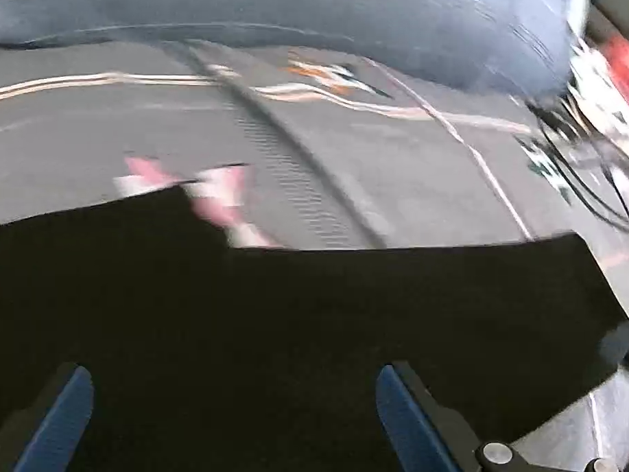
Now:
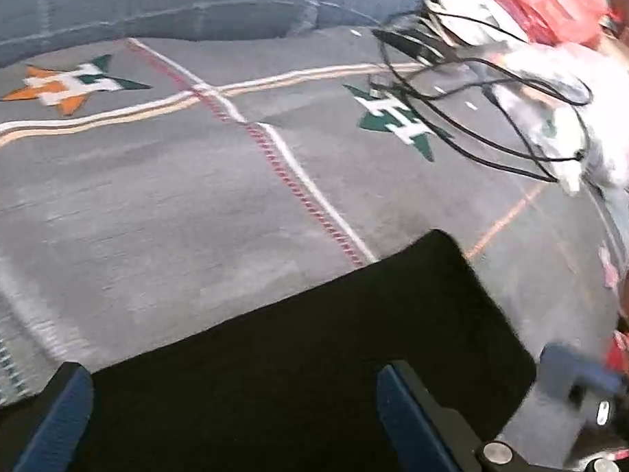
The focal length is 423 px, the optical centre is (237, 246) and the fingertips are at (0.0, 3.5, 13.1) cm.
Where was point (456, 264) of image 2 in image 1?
[588, 259]
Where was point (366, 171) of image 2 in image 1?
[533, 198]
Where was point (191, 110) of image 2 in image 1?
[428, 122]
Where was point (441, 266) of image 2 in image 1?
[578, 258]
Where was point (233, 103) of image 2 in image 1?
[452, 126]
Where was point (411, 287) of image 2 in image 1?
[556, 269]
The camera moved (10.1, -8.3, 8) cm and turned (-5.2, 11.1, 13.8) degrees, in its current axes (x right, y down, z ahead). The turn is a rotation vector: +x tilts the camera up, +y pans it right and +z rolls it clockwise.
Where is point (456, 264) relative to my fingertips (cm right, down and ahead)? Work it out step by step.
Match in image 1: (588, 259)
Lens distortion: too large to triangulate
Estimated depth ≈ 23.9 cm
Right of the camera ≈ 13.7 cm
Down from the camera ≈ 1.2 cm
Offset = (right, down, depth) − fingertips = (13.7, 1.2, 23.9) − (0.0, 3.5, 13.1) = (13.7, -2.3, 10.8) cm
Between the fingers? no
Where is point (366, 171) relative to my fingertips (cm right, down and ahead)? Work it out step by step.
Match in image 1: (533, 198)
Lens distortion: too large to triangulate
Estimated depth ≈ 28.7 cm
Right of the camera ≈ 9.2 cm
Down from the camera ≈ -5.3 cm
Offset = (right, down, depth) − fingertips = (9.2, -5.3, 28.7) − (0.0, 3.5, 13.1) = (9.2, -8.8, 15.6) cm
Between the fingers? no
